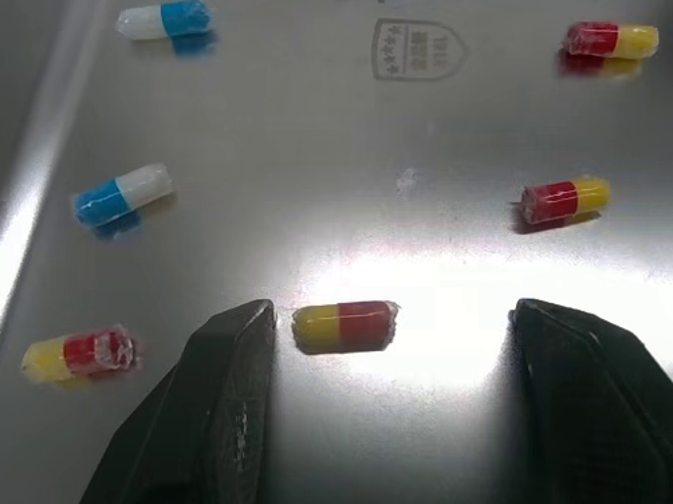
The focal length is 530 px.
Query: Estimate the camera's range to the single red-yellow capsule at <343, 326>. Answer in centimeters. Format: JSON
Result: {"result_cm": 10.0}
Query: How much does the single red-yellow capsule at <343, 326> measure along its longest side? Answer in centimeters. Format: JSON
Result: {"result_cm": 2.0}
